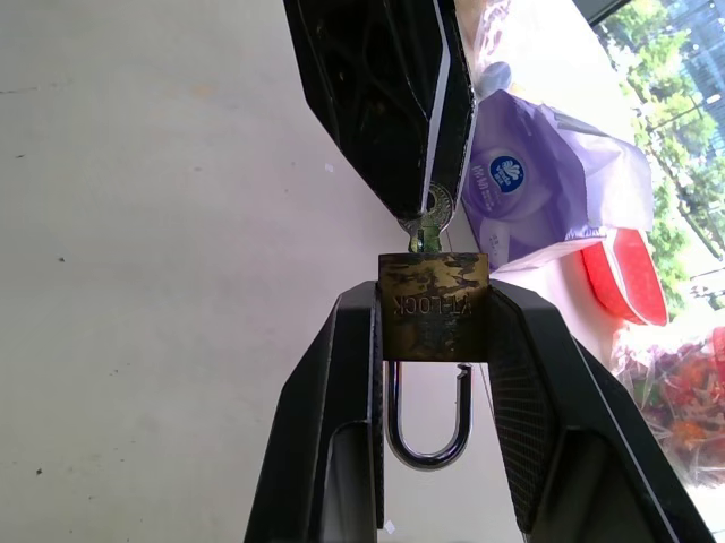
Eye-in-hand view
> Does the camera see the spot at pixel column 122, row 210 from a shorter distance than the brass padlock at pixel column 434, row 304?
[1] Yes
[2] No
[2] No
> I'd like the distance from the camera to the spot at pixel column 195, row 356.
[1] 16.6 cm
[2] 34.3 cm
[1] 16.6 cm
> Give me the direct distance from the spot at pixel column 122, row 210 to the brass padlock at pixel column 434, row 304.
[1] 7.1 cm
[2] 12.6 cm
[2] 12.6 cm
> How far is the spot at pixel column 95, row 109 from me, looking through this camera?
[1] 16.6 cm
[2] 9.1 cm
[1] 16.6 cm
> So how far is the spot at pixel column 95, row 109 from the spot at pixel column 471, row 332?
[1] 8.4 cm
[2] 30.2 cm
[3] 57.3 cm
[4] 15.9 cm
[4] 15.9 cm
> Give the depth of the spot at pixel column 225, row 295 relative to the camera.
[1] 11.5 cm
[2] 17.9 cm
[2] 17.9 cm
